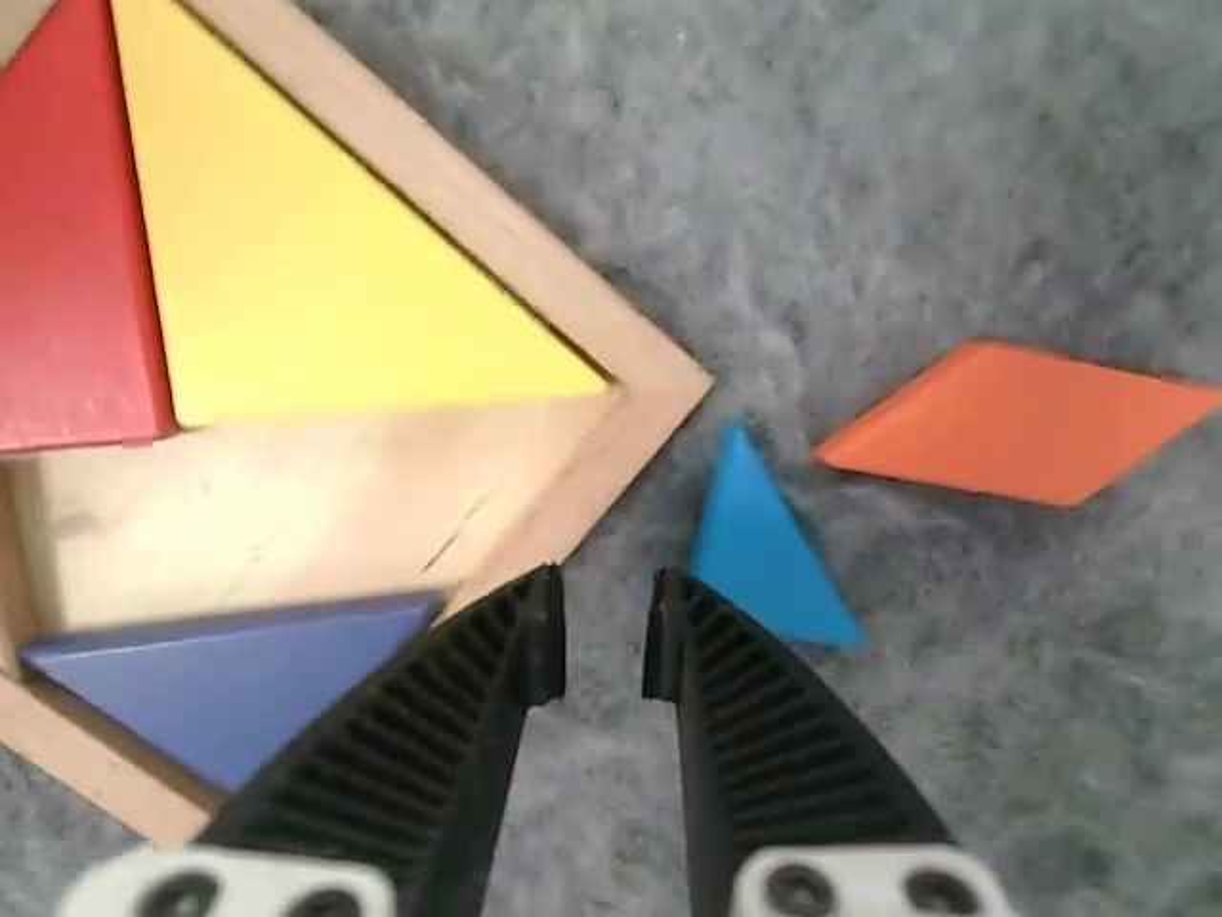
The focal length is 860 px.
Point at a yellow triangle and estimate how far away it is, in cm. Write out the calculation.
Location: (312, 297)
Edges: (176, 402), (375, 175)
Size in the image = sqrt((375 - 176)^2 + (402 - 175)^2) = 302 px
Physical size ≈ 4.7 cm
Depth = focal length * physical size / size in the image = 860 * 4.7 / 302 = 13.4 cm
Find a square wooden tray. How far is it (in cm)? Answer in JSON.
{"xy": [243, 516], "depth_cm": 14.6}
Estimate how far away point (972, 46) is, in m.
0.15
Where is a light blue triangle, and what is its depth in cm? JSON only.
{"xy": [753, 554], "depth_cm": 14.9}
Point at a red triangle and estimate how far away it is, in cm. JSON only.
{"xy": [83, 362], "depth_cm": 13.1}
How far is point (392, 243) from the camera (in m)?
0.13
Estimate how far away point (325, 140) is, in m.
0.13
